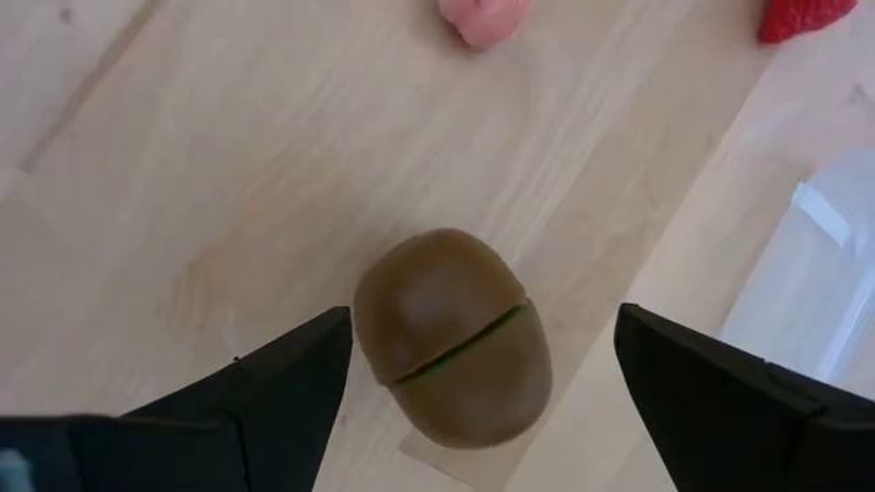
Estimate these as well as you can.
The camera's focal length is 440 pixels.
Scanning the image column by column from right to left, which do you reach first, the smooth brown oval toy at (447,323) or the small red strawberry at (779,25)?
the small red strawberry

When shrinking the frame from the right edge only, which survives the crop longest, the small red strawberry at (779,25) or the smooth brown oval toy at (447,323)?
the smooth brown oval toy

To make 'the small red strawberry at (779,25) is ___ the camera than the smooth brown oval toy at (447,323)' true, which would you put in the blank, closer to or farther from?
farther from

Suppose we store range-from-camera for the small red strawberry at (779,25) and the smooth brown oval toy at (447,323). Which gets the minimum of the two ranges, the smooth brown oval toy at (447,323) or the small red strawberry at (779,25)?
the smooth brown oval toy

